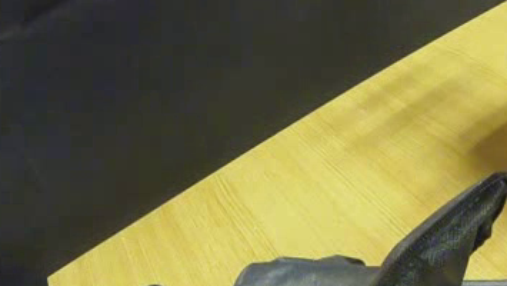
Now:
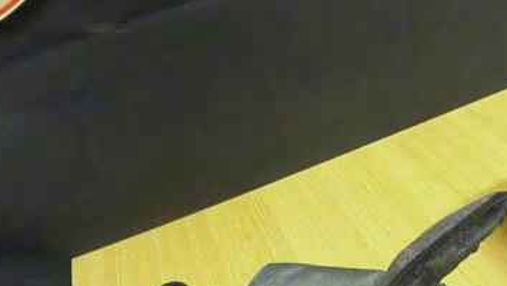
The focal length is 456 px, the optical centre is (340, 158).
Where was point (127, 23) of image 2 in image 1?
[35, 21]
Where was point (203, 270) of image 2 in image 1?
[178, 268]
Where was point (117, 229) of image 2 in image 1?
[84, 238]
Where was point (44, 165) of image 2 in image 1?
out of view
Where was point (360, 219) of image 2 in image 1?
[333, 185]
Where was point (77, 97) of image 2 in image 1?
[3, 111]
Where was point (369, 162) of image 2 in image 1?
[334, 122]
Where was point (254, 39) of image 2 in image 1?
[179, 11]
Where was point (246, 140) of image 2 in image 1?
[195, 121]
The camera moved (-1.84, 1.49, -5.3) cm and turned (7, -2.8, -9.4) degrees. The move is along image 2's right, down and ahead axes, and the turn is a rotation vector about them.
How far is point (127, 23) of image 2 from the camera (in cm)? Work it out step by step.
Match in image 1: (35, 21)
Lens distortion: too large to triangulate
Estimated depth ≈ 40.4 cm
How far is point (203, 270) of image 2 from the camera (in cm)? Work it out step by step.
Match in image 1: (178, 268)
Lens distortion: too large to triangulate
Estimated depth ≈ 54.7 cm
